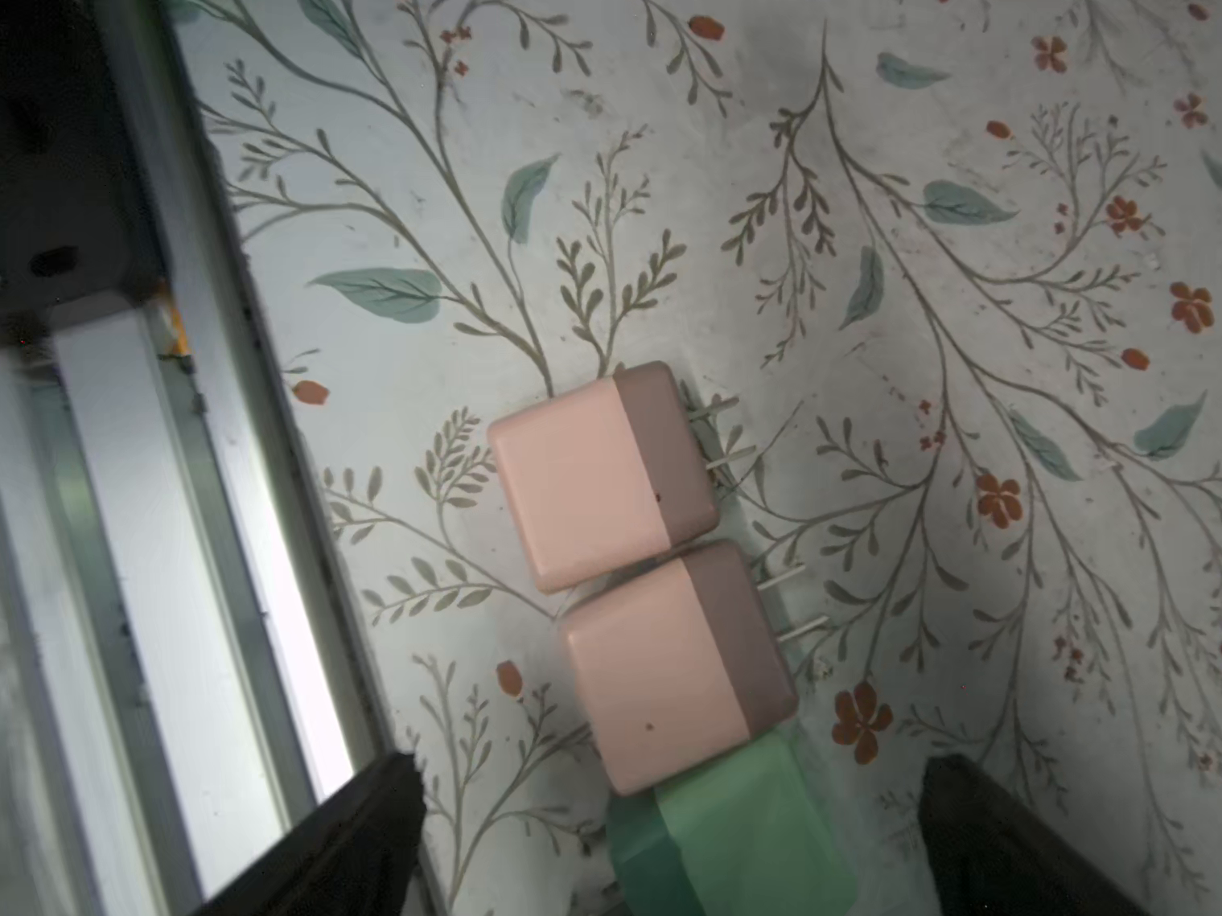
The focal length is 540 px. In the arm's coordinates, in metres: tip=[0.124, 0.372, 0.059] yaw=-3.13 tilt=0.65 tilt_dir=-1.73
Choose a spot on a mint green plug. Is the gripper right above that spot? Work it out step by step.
Mint green plug: pixel (733, 844)
Going straight down, the gripper lands at: (672, 738)
Gap right in the picture ≈ 0.014 m
Gap up in the picture ≈ -0.021 m
Picture right, in the arm's axes = (cos(yaw), sin(yaw)) = (cos(-3.13), sin(-3.13)) = (-1.000, -0.012)
Picture up, in the arm's axes = (-sin(yaw), cos(yaw)) = (0.012, -1.000)
Move = gap right * picture right + gap up * picture up = 0.014 * (-1.000, -0.012) + (-0.021) * (0.012, -1.000) = (-0.014, 0.021) m
New position = tip + move = (0.124, 0.372) + (-0.014, 0.021) = (0.110, 0.393) m
Distance to move = sqrt((-0.014)^2 + 0.021^2) = 0.025 m
Lined up (within 0.02 m)? 0.025 >= 0.02, so no
